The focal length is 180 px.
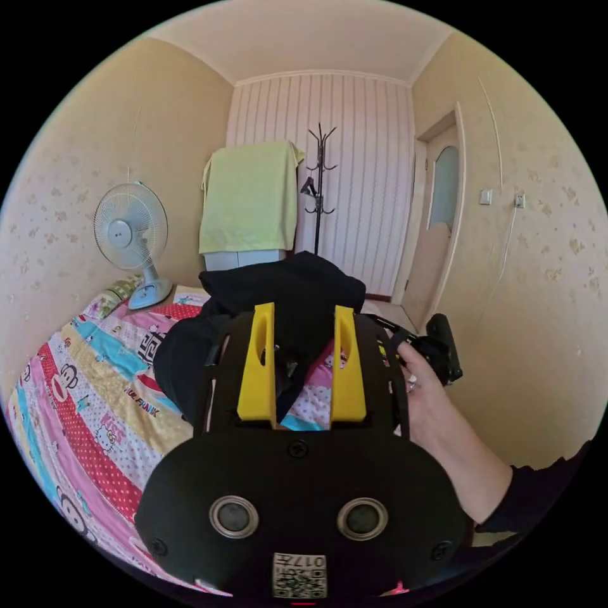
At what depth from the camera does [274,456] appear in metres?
0.044

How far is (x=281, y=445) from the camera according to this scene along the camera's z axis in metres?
0.047

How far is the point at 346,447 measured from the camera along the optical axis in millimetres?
47

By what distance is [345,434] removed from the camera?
1.99 inches

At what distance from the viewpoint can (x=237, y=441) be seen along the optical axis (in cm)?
4.7
